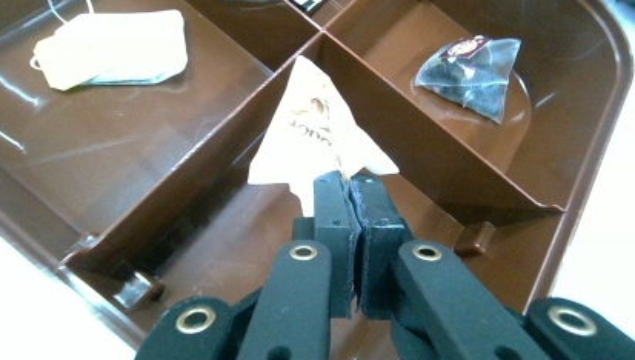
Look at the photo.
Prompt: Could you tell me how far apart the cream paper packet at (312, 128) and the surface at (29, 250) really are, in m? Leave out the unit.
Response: 0.084

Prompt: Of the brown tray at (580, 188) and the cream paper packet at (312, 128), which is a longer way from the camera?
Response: brown tray

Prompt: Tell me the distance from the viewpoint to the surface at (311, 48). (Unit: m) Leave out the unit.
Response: 0.141

